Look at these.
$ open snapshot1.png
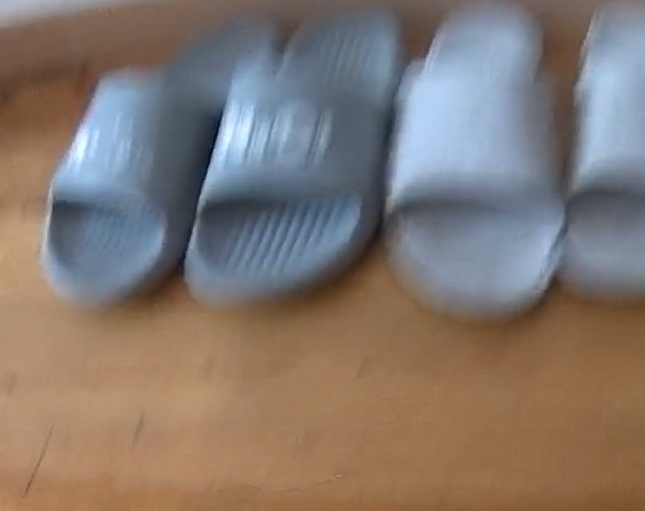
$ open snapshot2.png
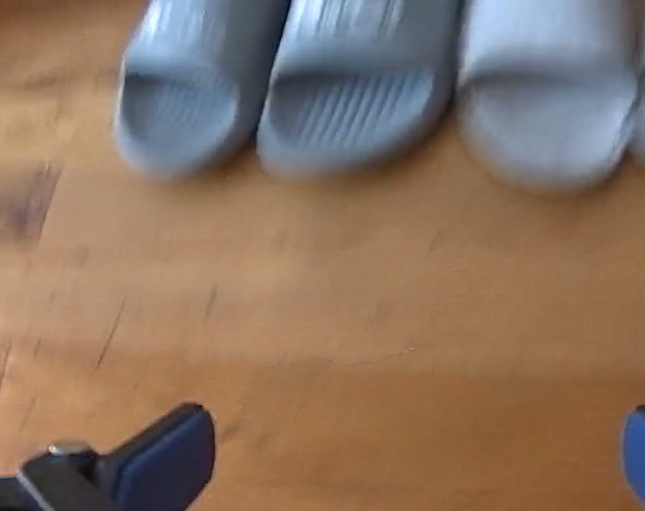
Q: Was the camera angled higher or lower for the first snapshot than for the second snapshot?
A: higher
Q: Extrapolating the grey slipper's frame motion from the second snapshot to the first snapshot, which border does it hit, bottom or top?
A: bottom
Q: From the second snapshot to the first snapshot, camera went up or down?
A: up
